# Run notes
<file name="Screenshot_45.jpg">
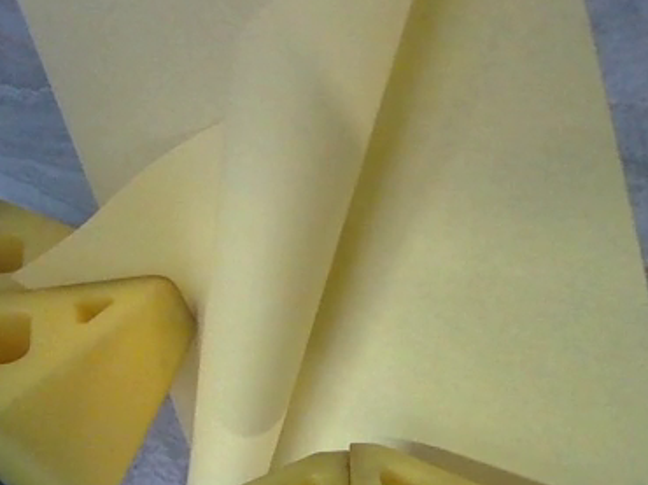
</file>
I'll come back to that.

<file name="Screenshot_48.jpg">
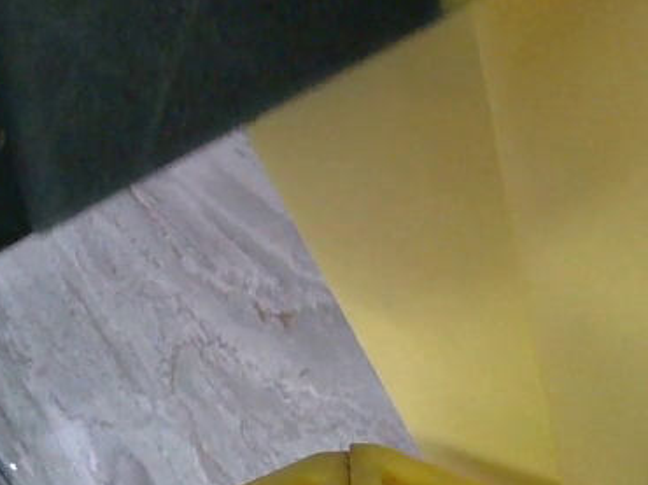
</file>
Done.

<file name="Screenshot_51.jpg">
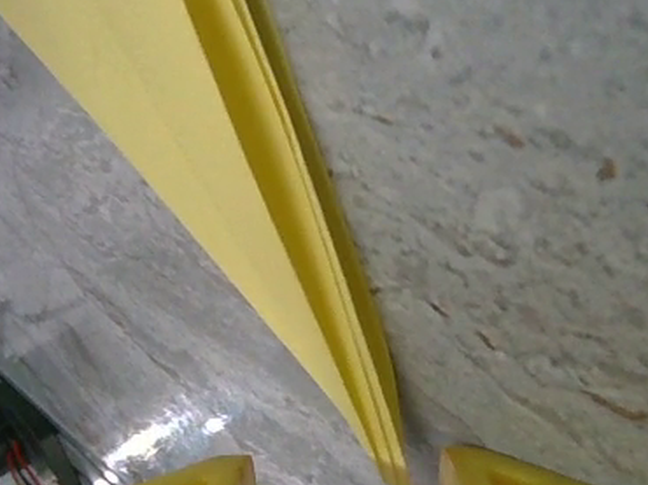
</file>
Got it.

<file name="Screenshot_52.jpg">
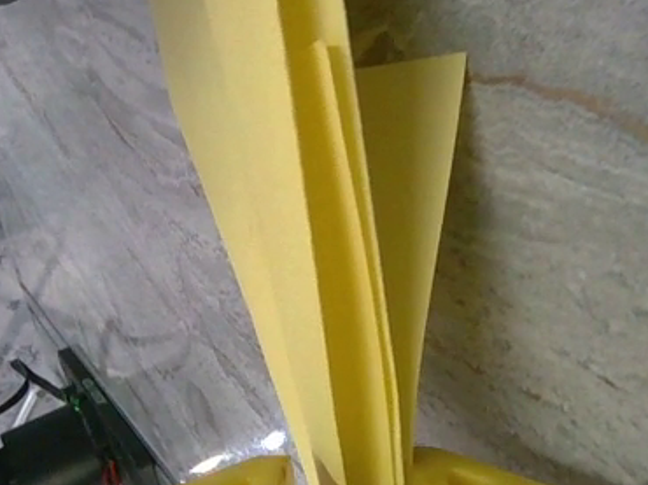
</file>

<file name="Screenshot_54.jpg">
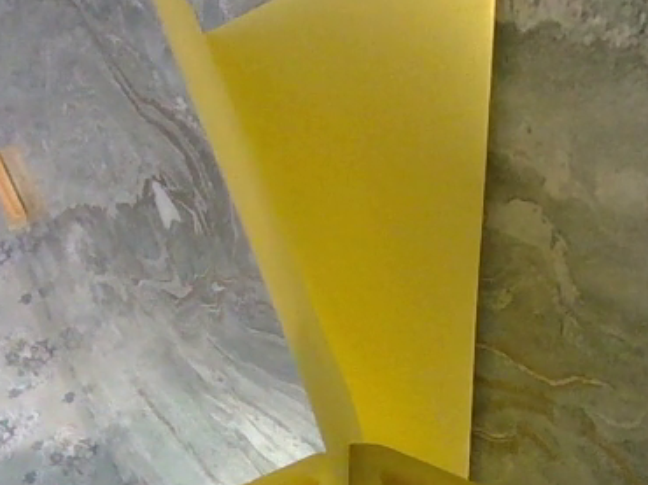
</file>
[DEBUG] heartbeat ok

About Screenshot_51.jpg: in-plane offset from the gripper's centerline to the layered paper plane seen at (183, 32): left by 2 centimetres; up by 6 centimetres
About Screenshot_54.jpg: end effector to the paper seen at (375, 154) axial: 4 centimetres
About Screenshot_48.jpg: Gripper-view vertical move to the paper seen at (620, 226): up
